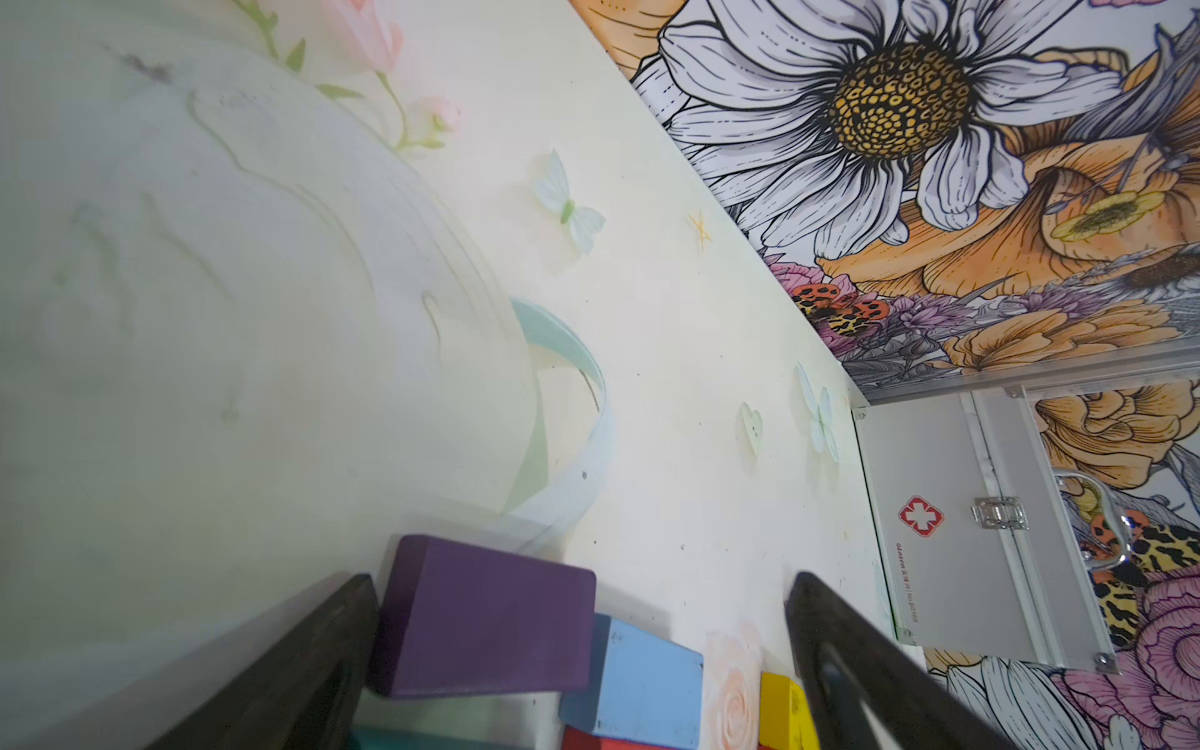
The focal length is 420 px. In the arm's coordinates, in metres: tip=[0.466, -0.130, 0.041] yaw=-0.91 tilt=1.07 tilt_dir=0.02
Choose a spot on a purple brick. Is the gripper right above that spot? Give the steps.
Purple brick: pixel (480, 618)
Going straight down, the gripper lands at: (522, 588)
Offset right in the image ≈ -0.013 m
Offset up in the image ≈ -0.004 m
Image right, in the arm's axes = (cos(yaw), sin(yaw)) = (cos(-0.91), sin(-0.91)) = (0.614, -0.790)
Image up, in the arm's axes = (-sin(yaw), cos(yaw)) = (0.790, 0.614)
Move = offset right × image right + offset up × image up = -0.013 × (0.614, -0.790) + (-0.004) × (0.790, 0.614) = (-0.011, 0.008) m
New position = tip + move = (0.466, -0.130) + (-0.011, 0.008) = (0.455, -0.122) m
Length of the move = √((-0.011)² + 0.008²) = 0.014 m
Lined up (within 0.02 m)? 0.014 < 0.02, so yes
